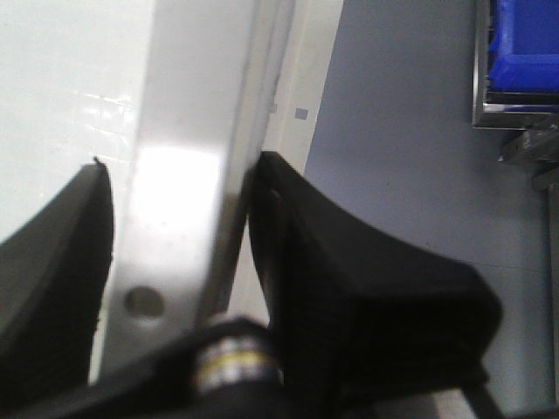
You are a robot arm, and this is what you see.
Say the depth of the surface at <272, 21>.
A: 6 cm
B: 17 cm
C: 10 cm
C
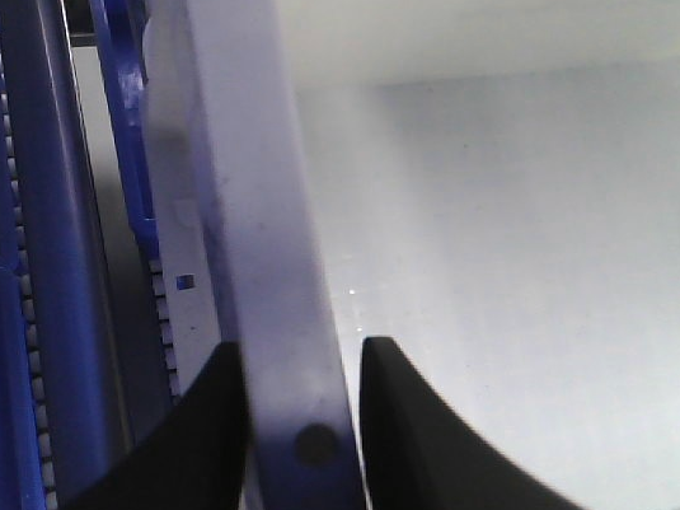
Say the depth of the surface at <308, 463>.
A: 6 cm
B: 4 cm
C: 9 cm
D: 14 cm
C
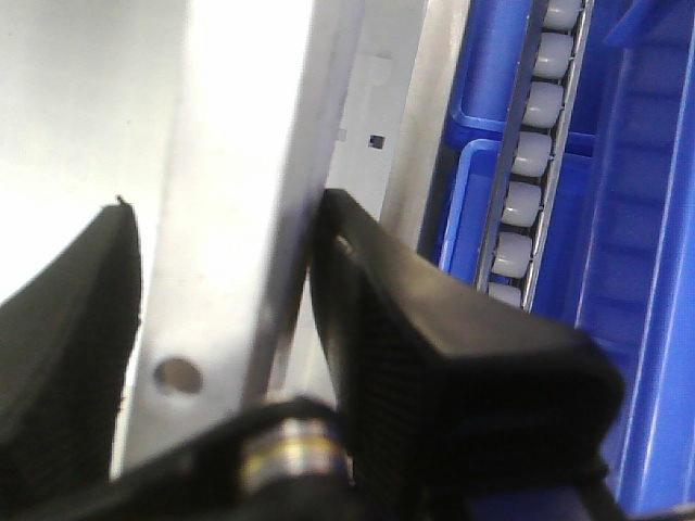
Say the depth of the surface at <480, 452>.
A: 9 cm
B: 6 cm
B
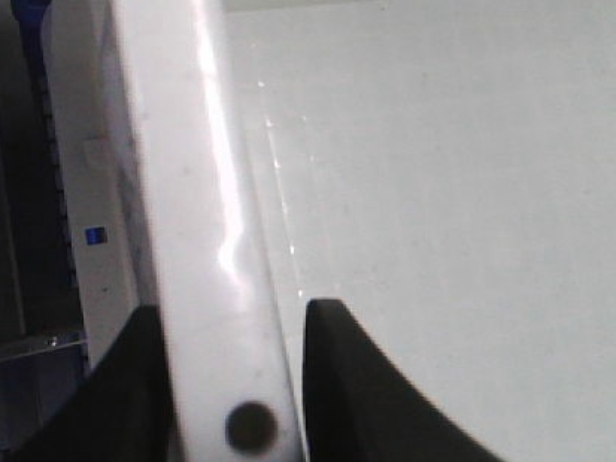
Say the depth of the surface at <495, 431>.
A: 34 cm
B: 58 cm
A
